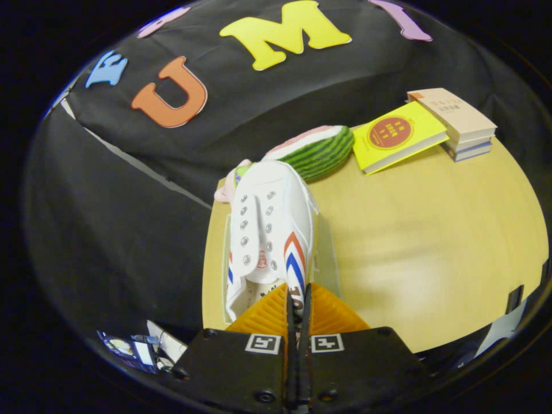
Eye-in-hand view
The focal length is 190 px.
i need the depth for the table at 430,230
From the lens, the table at 430,230 is about 29.8 centimeters away.
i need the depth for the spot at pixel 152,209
From the lens, the spot at pixel 152,209 is about 79.8 centimeters away.
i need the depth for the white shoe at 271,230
From the lens, the white shoe at 271,230 is about 15.2 centimeters away.
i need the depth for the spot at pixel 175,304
From the lens, the spot at pixel 175,304 is about 73.2 centimeters away.
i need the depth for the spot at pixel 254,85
From the lens, the spot at pixel 254,85 is about 49.6 centimeters away.
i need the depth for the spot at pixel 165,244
From the lens, the spot at pixel 165,244 is about 82.2 centimeters away.
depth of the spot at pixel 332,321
The spot at pixel 332,321 is at a depth of 8.0 centimeters.
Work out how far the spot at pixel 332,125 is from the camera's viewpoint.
The range from the camera to the spot at pixel 332,125 is 62.8 centimeters.
